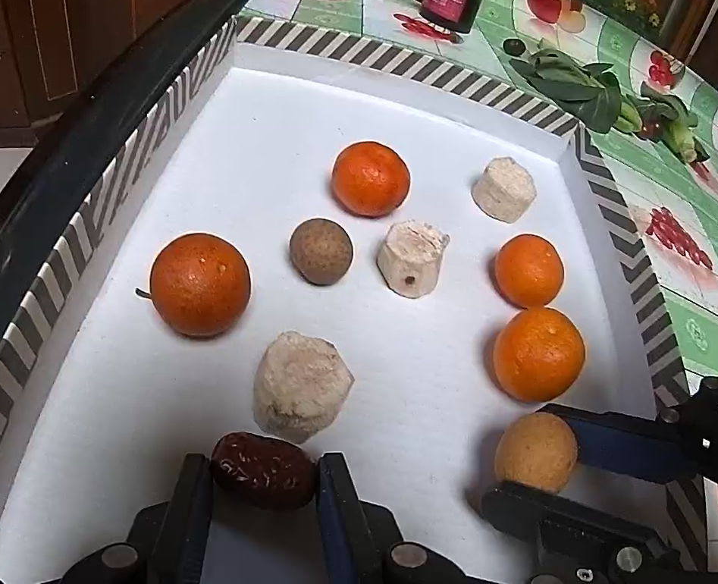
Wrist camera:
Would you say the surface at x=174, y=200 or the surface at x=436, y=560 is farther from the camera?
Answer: the surface at x=174, y=200
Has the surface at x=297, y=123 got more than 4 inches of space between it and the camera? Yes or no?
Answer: yes
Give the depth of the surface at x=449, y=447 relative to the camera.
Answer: 5.7 inches
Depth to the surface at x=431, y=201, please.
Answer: 8.6 inches
